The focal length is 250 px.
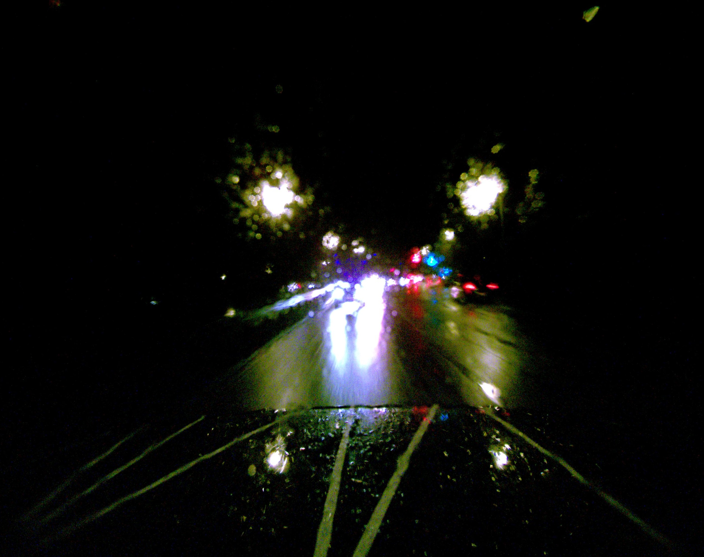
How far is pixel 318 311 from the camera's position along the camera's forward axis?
38.7 ft

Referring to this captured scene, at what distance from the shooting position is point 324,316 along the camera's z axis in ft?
35.9

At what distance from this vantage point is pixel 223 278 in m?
10.7

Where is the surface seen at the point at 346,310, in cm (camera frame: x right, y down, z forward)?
(-38, 157, 1334)

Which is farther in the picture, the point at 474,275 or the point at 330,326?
the point at 474,275

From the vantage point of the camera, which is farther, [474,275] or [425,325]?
[474,275]

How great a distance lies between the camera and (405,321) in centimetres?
927

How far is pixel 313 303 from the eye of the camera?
49.2ft

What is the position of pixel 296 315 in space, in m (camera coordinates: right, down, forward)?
(-2.29, 1.39, 9.92)

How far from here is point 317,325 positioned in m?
8.91

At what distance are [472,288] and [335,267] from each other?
1209 inches

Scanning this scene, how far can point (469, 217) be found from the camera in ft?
106

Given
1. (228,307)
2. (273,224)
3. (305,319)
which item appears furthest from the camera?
(273,224)

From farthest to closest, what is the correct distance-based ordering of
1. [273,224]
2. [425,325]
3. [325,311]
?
[273,224] → [325,311] → [425,325]

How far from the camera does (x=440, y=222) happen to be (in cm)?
3948

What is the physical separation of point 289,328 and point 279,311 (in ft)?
2.39

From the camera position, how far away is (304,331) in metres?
7.88

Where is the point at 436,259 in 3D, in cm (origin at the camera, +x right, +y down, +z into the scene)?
(1629, -423, 4880)

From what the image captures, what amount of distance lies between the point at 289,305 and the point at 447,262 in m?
52.3

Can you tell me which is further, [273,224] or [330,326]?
[273,224]

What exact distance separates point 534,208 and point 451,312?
15.9m

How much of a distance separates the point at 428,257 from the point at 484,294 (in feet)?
150

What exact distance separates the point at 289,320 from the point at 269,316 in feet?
4.93
